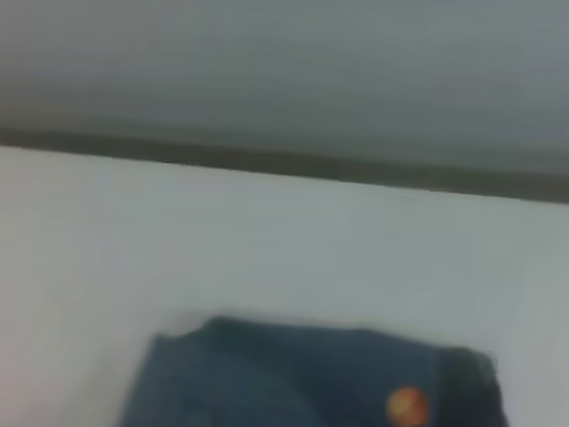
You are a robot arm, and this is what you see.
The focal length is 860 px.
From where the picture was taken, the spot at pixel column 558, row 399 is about 23.6 inches away.
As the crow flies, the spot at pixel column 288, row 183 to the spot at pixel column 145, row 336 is 6.7 inches.
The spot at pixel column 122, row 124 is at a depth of 32.4 inches.
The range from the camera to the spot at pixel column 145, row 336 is 27.4 inches.
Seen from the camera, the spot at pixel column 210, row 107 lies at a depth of 30.1 inches.
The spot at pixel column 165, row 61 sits 28.2 inches from the camera.
